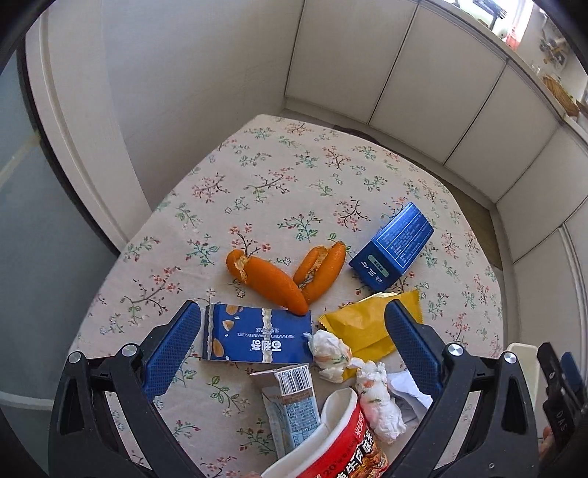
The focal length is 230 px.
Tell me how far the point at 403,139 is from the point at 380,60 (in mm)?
368

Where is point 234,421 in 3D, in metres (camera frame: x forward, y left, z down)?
(0.160, 0.057, 0.173)

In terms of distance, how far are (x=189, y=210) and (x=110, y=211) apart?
0.353 ft

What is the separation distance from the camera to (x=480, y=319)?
10.33 inches

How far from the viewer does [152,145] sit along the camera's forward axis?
350mm

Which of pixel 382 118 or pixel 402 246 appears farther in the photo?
pixel 382 118

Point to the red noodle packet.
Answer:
(342, 445)

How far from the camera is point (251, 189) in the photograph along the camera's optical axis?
0.306m

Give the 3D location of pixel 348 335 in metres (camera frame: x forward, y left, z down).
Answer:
(0.214, -0.056, 0.098)

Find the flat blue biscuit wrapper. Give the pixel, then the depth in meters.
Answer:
[257,336], 0.195 meters

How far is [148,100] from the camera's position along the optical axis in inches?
10.93

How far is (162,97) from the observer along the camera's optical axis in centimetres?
30.6

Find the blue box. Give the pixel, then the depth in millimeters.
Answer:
(393,246), 250 millimeters

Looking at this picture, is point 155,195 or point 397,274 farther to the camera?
point 155,195

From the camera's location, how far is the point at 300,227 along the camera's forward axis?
0.288 meters

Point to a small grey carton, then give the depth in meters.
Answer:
(294, 405), 0.136 meters

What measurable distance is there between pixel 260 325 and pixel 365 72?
36.30 inches

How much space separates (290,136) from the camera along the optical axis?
1.266 ft

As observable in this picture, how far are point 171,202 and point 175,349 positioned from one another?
248 millimetres

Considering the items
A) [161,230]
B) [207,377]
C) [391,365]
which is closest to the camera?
[207,377]

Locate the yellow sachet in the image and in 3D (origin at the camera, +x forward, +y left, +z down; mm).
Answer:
(364, 324), at (221, -75, 88)

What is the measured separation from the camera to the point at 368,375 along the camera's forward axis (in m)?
0.176
